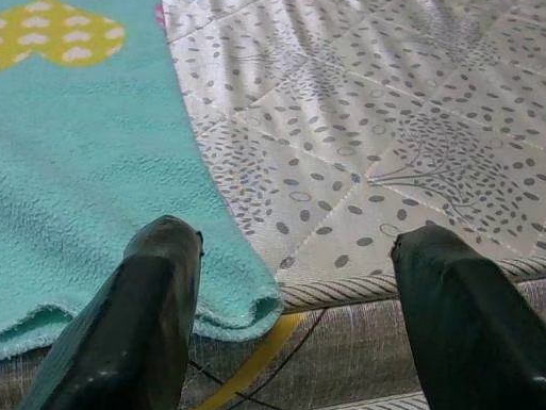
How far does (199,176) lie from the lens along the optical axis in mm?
239

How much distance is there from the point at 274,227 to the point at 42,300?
0.112m

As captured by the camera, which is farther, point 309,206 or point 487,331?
point 309,206

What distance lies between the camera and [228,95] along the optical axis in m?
0.305

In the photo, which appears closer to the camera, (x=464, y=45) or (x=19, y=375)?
(x=19, y=375)

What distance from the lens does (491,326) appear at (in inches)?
2.50

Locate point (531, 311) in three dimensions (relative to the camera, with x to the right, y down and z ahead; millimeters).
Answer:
(39, 16, 65)

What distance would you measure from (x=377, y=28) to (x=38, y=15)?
0.938 feet

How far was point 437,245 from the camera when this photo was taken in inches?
3.39

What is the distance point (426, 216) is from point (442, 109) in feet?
0.367

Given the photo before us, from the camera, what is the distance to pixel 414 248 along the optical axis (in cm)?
9.2

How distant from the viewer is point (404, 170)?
265mm

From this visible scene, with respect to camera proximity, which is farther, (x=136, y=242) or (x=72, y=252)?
(x=72, y=252)

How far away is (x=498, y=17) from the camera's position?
431mm

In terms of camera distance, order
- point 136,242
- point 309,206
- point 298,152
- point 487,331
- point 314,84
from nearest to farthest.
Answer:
point 487,331
point 136,242
point 309,206
point 298,152
point 314,84

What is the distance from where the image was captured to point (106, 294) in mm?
67

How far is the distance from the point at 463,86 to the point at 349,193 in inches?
6.29

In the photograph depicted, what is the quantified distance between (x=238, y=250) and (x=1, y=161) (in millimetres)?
141

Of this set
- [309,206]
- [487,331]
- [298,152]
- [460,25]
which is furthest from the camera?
[460,25]

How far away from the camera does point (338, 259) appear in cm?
21.5

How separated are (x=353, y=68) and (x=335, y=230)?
0.168 metres

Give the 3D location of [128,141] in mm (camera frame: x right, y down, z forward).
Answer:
(-85, -37, 256)

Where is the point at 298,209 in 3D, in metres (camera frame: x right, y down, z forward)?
(0.014, 0.003, 0.237)
